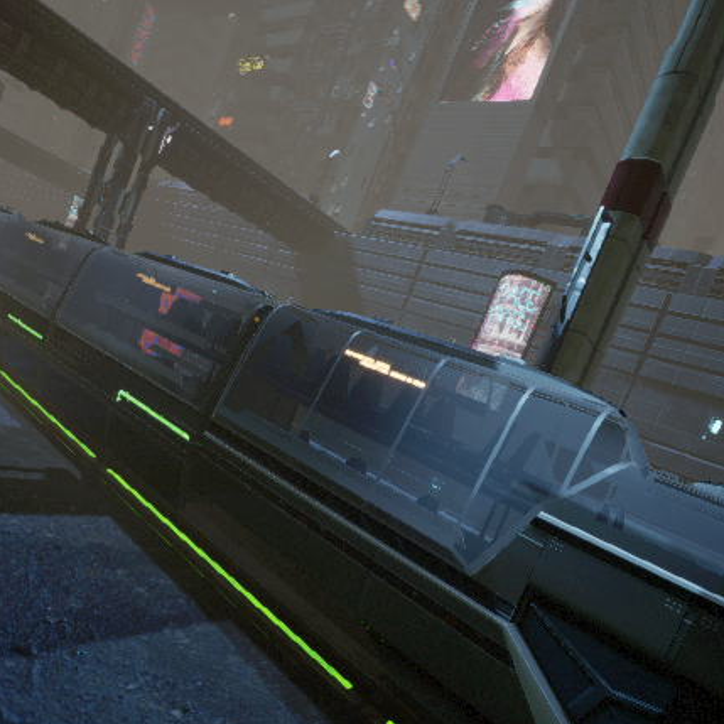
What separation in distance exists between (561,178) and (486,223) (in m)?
16.3

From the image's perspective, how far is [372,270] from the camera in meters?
32.5

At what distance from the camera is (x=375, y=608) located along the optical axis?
7.87 meters

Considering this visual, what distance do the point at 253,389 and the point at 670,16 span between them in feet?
179

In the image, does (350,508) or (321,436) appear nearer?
(350,508)

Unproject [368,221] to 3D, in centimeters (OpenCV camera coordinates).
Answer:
(25, -842, 3384)

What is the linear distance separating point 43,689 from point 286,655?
4.23 m

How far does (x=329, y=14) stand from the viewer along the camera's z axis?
58.3 metres

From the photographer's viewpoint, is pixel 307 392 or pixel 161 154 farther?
pixel 161 154

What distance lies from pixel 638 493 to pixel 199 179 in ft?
80.4

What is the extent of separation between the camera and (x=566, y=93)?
44.2m

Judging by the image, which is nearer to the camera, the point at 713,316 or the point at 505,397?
the point at 713,316

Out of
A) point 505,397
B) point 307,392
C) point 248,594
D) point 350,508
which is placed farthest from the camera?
point 505,397

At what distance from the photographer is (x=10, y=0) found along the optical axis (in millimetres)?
19879

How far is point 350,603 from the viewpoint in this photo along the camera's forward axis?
8.14 metres

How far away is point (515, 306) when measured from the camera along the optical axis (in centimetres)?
2697

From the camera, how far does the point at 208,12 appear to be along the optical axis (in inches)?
2677

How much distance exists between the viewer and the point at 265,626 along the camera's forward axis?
9788mm

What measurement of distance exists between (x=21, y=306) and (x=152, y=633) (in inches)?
544

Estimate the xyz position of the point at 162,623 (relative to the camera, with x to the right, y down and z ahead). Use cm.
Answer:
(-345, 452, 875)

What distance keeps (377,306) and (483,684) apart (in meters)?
25.9

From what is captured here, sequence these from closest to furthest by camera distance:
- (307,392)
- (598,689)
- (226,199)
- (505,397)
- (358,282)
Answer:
(598,689) < (307,392) < (505,397) < (226,199) < (358,282)

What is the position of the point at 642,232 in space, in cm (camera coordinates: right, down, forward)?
(582, -267, 1211)
